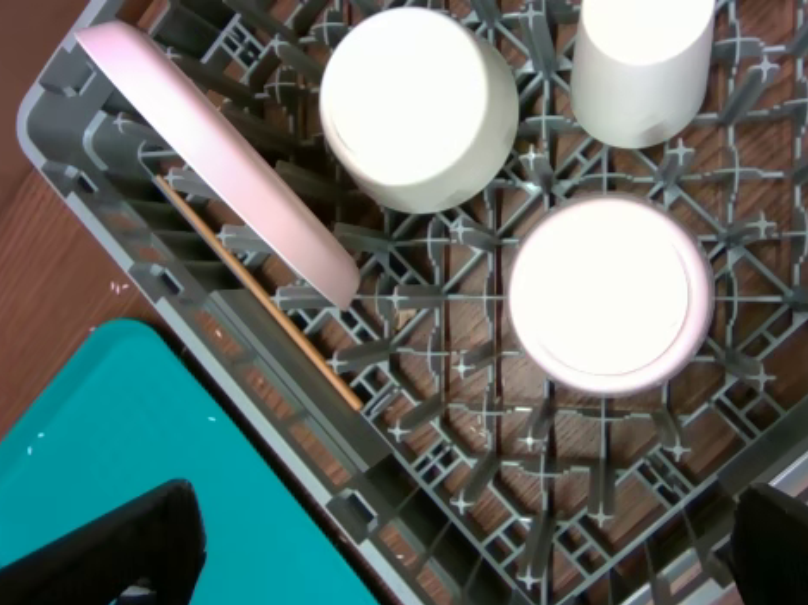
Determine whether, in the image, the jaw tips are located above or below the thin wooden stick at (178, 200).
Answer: below
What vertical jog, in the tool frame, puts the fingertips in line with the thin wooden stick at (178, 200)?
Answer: down: 0.031 m
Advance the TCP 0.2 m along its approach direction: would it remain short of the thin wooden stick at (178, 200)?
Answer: yes
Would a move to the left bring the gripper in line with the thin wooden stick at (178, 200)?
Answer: yes
